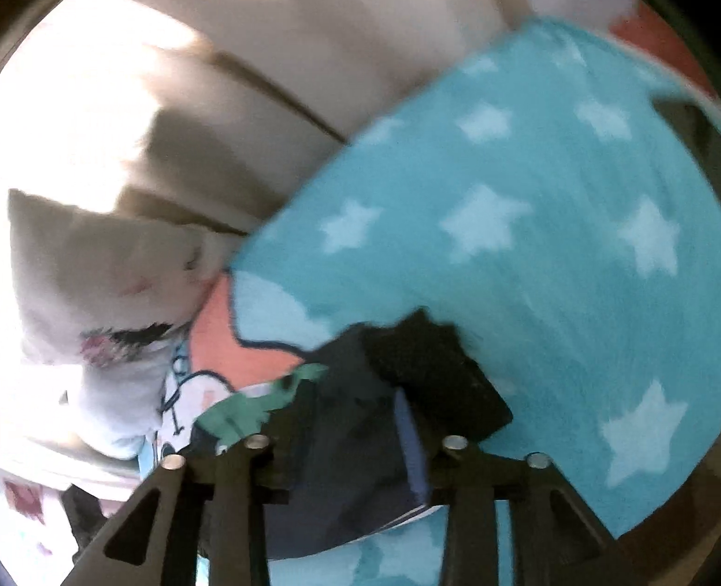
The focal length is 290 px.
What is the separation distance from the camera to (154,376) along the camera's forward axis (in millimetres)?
372

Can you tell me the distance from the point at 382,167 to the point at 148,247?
25.8cm

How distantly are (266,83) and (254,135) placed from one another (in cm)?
6.2

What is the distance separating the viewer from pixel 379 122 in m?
0.28

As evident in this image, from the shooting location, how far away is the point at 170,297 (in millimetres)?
301

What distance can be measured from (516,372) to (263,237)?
29.3 centimetres

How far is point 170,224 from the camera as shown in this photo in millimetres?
270

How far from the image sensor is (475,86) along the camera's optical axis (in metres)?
0.22

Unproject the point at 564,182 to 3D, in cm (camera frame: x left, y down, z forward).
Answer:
(-13.8, -7.7, 14.7)

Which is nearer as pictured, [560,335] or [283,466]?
[283,466]

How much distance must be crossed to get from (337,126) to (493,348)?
292mm

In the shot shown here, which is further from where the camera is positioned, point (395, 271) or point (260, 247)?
point (260, 247)

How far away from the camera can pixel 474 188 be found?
0.19 meters

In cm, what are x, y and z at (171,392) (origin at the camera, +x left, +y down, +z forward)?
(30.4, 15.6, 36.6)

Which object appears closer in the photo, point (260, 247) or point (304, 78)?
point (304, 78)

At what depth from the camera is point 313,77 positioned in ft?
0.78

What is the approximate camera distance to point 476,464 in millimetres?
65
